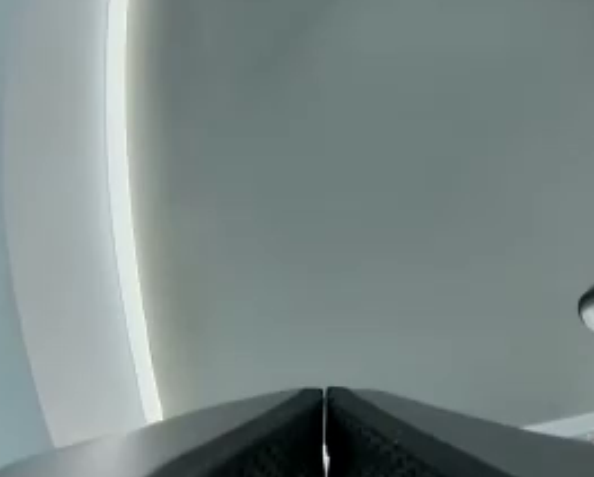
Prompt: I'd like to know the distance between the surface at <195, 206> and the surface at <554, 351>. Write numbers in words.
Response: Forty-eight centimetres

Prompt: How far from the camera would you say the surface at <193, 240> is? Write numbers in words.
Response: Forty-three centimetres

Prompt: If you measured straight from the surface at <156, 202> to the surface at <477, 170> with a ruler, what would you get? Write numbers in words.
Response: Forty centimetres

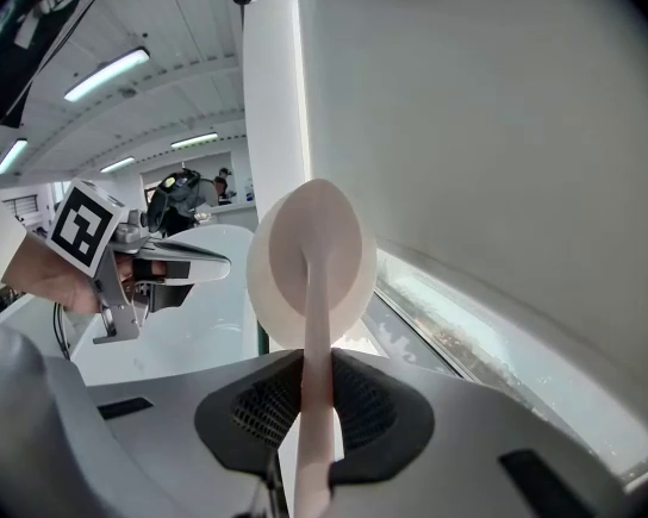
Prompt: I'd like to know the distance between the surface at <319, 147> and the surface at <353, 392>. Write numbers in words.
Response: Forty-seven centimetres

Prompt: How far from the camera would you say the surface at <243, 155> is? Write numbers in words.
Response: Four hundred sixty-five centimetres

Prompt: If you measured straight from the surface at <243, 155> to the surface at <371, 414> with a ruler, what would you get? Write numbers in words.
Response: Six hundred eight centimetres

